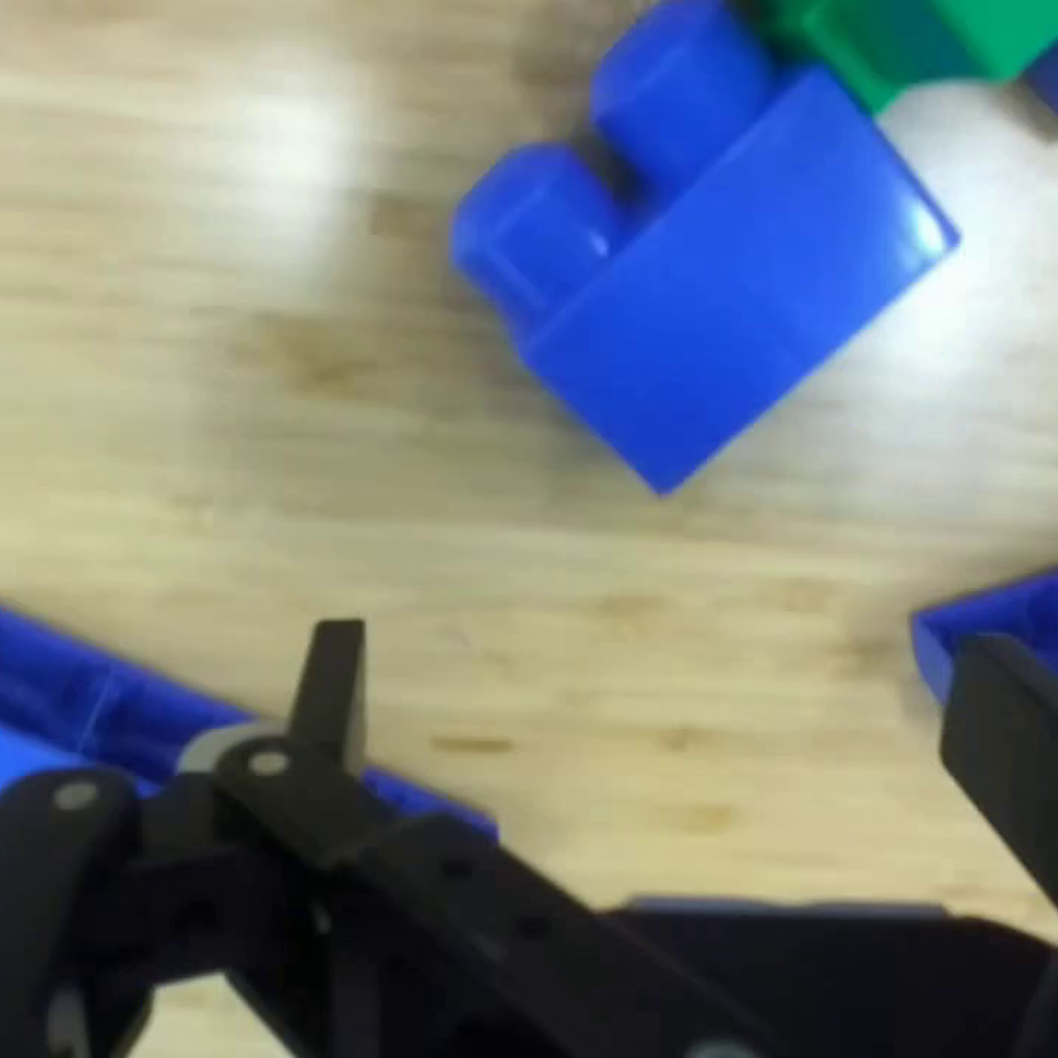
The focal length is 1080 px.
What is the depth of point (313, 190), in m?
0.192
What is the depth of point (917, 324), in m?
0.211
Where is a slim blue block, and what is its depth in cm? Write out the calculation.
Position in the image: (684, 291)
Opposite edges: (529, 367), (844, 92)
Apparent span = sqrt((844 - 529)^2 + (367 - 92)^2) = 418 px
Physical span: about 5.9 cm
Depth = focal length * physical span / apparent span = 1080 * 5.9 / 418 = 15.2 cm
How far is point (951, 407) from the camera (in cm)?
21.9
